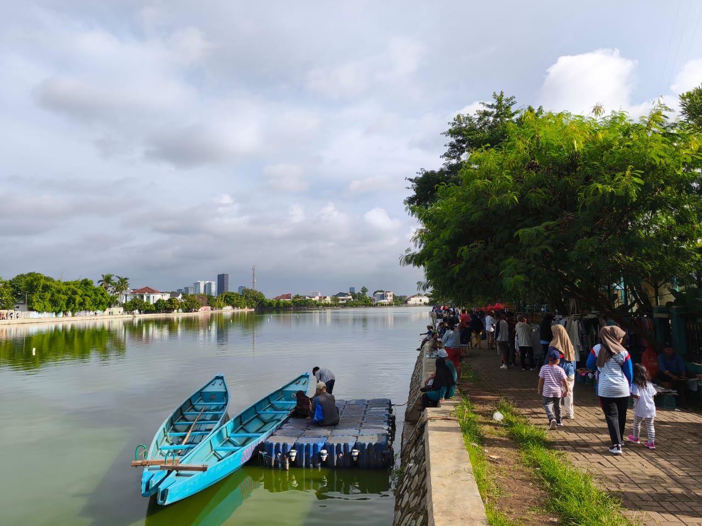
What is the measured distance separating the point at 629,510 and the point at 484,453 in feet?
7.21

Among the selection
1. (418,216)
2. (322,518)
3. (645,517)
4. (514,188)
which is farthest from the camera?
(418,216)

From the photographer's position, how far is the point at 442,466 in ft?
19.9

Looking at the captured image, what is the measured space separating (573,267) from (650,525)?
613 centimetres

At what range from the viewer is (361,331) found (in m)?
59.0

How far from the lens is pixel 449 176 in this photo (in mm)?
25078

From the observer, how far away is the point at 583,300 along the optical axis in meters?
12.9

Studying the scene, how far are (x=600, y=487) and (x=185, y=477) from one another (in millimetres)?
7171

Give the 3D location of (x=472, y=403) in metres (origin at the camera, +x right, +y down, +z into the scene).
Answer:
(2.83, 3.28, 10.26)

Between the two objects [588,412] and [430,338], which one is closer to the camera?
[588,412]

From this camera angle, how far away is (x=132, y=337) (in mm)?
51156

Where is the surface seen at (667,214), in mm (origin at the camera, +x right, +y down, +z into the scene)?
(7003, -1073, 9734)

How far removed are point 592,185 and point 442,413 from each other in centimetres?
562

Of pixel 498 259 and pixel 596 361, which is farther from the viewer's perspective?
pixel 498 259

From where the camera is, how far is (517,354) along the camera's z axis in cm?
1722

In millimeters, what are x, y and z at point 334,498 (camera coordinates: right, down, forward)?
(-340, 4949, 9250)

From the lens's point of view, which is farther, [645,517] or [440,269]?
[440,269]

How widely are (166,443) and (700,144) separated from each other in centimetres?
1433

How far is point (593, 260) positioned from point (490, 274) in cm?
225

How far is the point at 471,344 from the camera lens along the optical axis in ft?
81.1

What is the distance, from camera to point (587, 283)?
12.2 metres

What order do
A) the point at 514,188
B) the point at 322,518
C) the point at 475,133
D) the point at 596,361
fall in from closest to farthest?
the point at 596,361
the point at 322,518
the point at 514,188
the point at 475,133

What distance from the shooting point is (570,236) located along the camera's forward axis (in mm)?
9836
